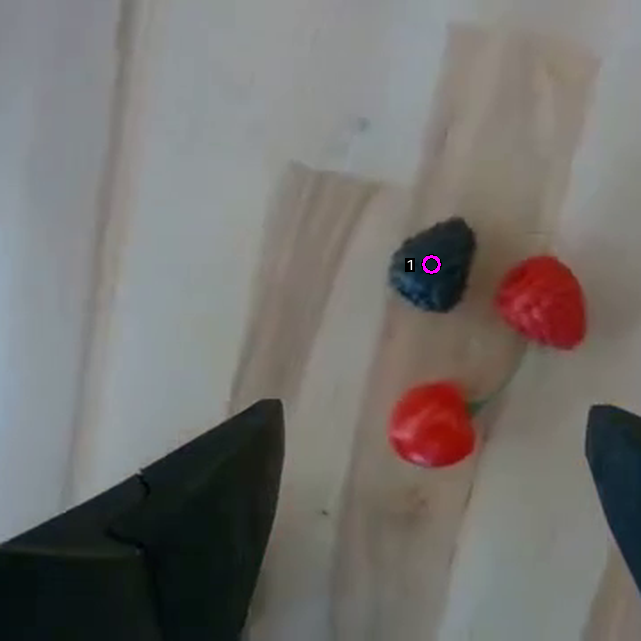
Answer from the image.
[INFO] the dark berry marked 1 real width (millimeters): 22
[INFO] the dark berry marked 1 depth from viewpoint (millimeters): 161
